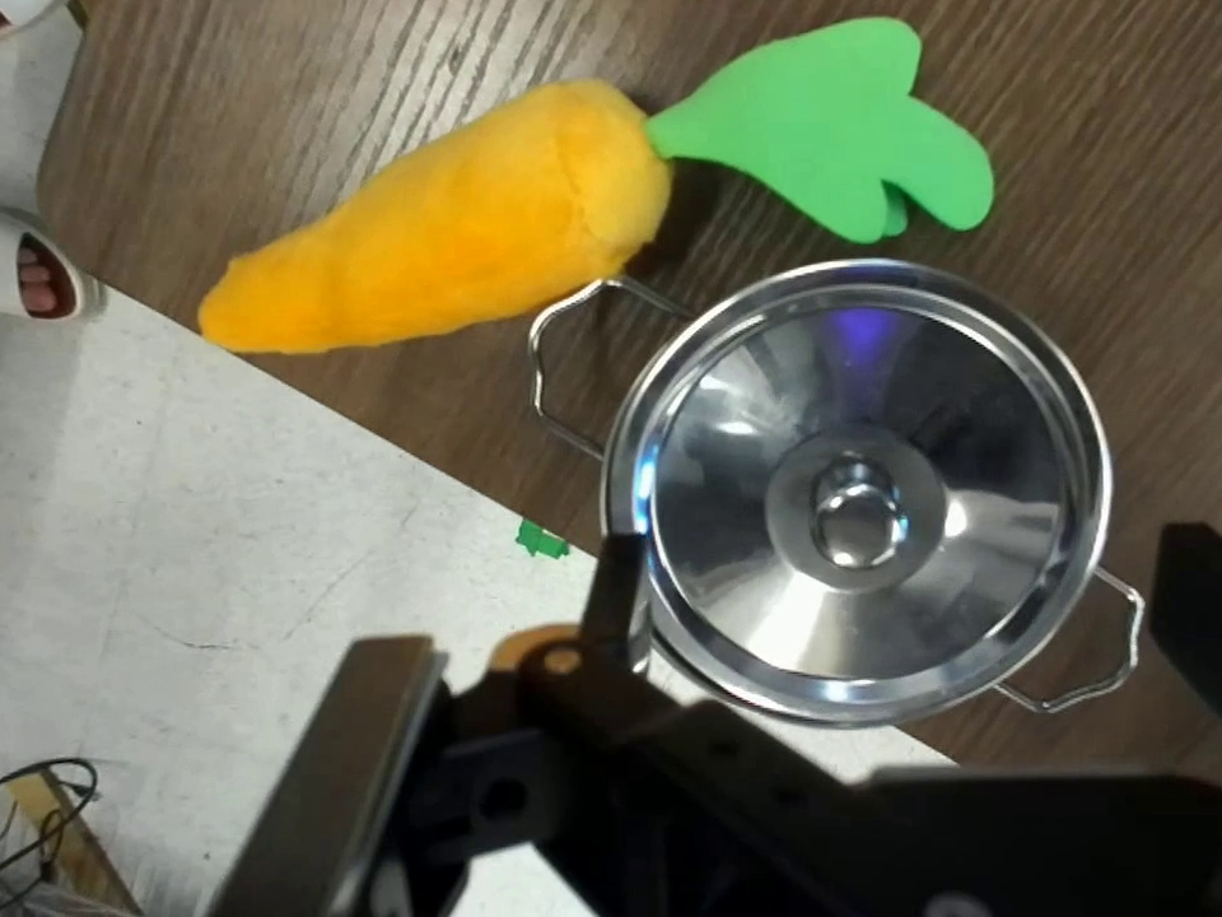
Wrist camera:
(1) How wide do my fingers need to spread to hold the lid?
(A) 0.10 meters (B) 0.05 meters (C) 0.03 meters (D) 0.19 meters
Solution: (A) 0.10 meters
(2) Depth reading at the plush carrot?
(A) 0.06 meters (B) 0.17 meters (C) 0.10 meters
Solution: (B) 0.17 meters
